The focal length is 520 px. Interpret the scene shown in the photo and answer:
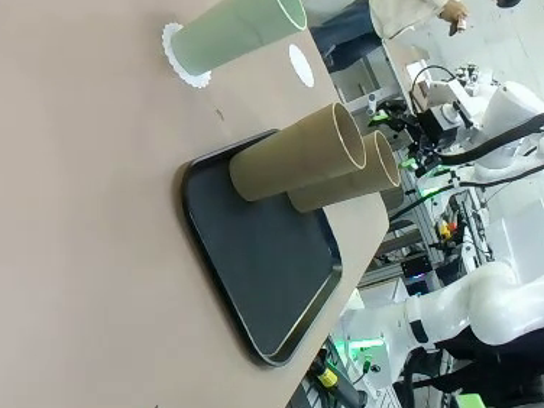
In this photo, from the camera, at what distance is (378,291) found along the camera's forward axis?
251.3cm

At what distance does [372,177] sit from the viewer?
0.721m

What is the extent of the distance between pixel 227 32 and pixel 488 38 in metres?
5.275

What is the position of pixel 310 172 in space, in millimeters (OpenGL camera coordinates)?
(45, 37, -616)

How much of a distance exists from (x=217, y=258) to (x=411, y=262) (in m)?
2.186

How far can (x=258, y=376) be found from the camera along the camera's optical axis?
1.883 ft

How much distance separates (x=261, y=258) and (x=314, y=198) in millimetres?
158

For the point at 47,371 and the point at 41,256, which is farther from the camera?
the point at 41,256

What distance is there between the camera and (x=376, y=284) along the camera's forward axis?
271.2cm

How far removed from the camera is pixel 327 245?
857mm

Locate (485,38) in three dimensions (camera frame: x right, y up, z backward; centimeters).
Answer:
(226.0, 178.9, -508.6)

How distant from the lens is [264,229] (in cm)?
69.7

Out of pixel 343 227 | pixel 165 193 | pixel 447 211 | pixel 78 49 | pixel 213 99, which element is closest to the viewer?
pixel 78 49

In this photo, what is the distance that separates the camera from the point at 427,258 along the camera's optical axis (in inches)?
100.22

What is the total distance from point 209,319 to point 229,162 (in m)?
0.220

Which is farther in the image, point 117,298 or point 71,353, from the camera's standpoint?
point 117,298

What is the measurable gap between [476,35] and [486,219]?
2.947 metres

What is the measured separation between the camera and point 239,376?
544 millimetres

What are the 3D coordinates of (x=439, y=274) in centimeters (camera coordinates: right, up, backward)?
(87.8, -36.6, -264.2)

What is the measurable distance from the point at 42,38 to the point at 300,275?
0.466 metres

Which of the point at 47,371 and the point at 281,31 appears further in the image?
the point at 281,31

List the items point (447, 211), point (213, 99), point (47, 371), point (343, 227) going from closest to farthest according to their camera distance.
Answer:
point (47, 371)
point (213, 99)
point (343, 227)
point (447, 211)

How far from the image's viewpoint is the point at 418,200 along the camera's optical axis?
7.840ft
